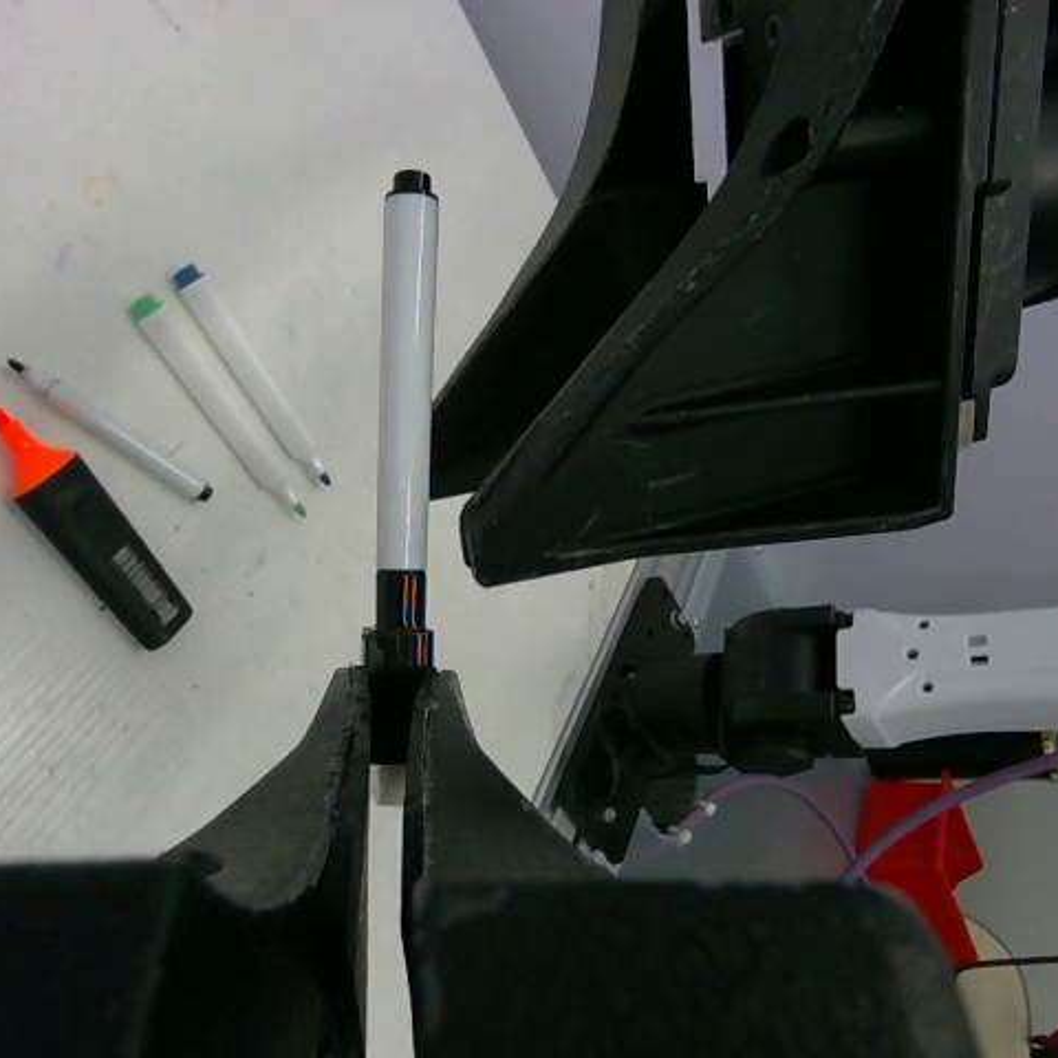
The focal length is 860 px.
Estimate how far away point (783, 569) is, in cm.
81.6
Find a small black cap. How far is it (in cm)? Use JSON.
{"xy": [411, 181], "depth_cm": 15.1}
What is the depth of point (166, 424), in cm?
34.5
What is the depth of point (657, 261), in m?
0.190
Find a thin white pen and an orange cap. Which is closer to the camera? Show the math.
Thin white pen: pixel (146, 314), depth ≈ 34.1 cm
Orange cap: pixel (38, 461), depth ≈ 28.9 cm
Depths: 28.9 < 34.1
Answer: orange cap
